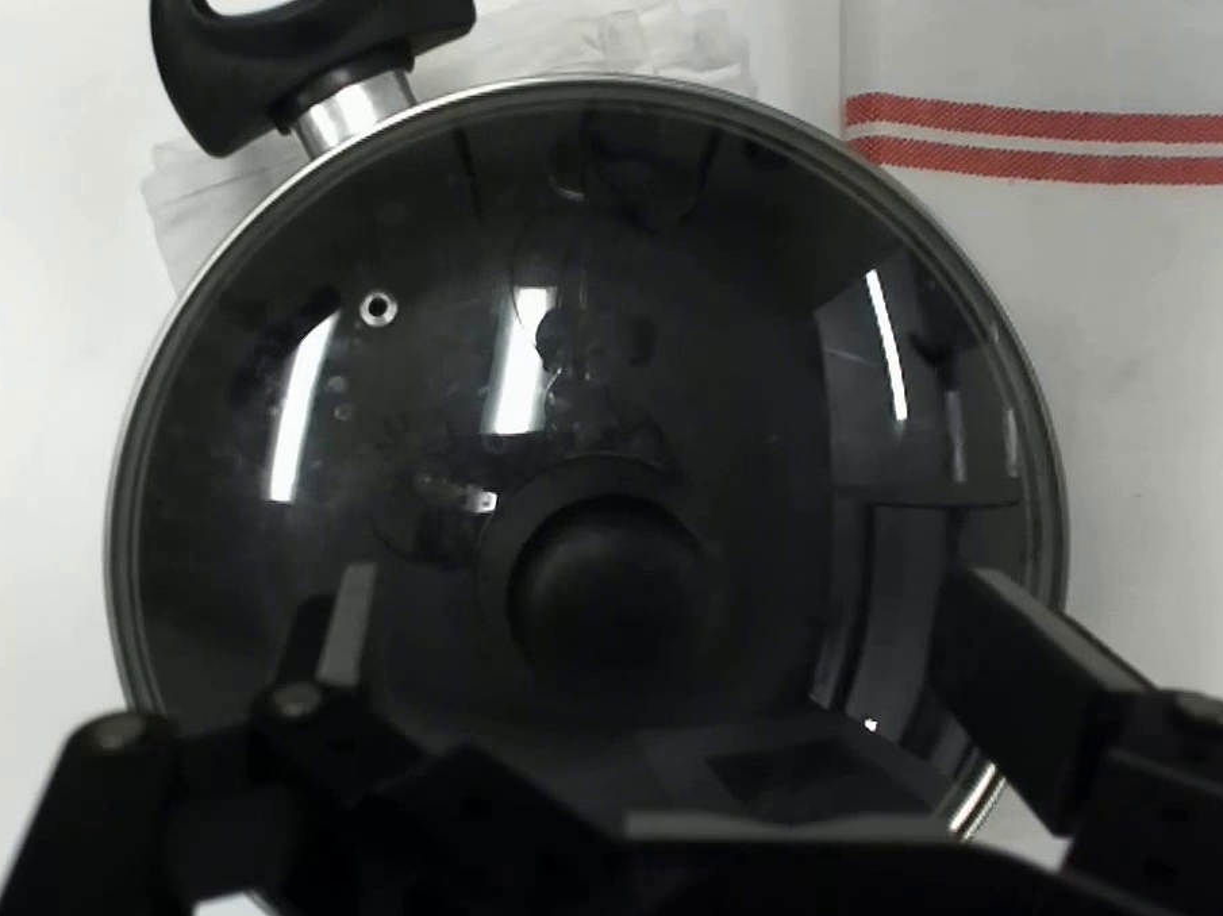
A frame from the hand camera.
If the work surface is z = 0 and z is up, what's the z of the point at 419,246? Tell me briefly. The point at 419,246 is 0.113 m above the work surface.
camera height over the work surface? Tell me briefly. The lens's height over the work surface is 0.374 m.
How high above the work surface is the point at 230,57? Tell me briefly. The point at 230,57 is 0.107 m above the work surface.
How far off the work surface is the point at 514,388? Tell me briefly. Relative to the work surface, the height of the point at 514,388 is 0.124 m.
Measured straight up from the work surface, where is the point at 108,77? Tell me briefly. Measured up from the work surface, the point at 108,77 is at 0.000 m.
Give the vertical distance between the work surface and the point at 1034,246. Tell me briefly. Measured up from the work surface, the point at 1034,246 is at 0.000 m.
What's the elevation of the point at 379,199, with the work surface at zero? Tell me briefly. The point at 379,199 is 0.111 m above the work surface.
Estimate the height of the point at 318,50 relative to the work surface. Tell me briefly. Relative to the work surface, the height of the point at 318,50 is 0.108 m.
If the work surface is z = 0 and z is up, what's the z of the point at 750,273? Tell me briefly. Relative to the work surface, the height of the point at 750,273 is 0.108 m.
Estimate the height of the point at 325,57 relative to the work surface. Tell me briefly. Relative to the work surface, the height of the point at 325,57 is 0.108 m.
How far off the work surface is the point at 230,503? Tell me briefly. Relative to the work surface, the height of the point at 230,503 is 0.109 m.
